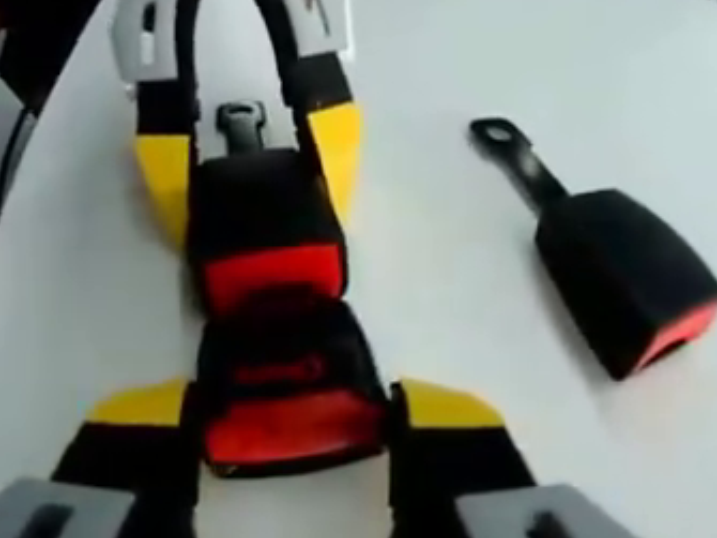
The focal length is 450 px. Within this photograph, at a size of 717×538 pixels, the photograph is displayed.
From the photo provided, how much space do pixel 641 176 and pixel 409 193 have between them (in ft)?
0.457

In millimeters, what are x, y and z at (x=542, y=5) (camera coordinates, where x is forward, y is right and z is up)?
(424, 225, 283)

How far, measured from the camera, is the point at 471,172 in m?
0.213

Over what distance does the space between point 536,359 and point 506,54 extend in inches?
10.30

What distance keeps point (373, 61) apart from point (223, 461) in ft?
0.908

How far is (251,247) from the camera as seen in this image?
0.448ft

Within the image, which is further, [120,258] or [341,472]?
[120,258]

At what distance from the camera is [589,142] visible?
236 mm

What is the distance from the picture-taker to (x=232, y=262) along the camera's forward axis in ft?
0.439

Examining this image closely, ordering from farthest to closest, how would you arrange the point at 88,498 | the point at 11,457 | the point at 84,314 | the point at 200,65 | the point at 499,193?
the point at 200,65 > the point at 499,193 > the point at 84,314 > the point at 11,457 > the point at 88,498

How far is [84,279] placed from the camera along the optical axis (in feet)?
0.531

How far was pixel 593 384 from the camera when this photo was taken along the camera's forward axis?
0.461 ft

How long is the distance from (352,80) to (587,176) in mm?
159

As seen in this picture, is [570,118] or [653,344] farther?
[570,118]

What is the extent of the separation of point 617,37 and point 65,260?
509mm

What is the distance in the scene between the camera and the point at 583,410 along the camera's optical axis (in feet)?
0.442

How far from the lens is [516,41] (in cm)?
33.5

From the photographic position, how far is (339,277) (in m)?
0.145

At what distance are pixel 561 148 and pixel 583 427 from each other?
0.158 metres

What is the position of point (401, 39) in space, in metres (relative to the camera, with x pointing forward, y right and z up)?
(0.327, 0.039, 0.179)

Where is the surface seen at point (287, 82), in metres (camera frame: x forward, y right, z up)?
(0.163, -0.026, 0.072)

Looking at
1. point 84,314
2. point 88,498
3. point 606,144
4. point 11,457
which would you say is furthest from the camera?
point 606,144

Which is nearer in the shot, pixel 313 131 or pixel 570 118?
pixel 313 131
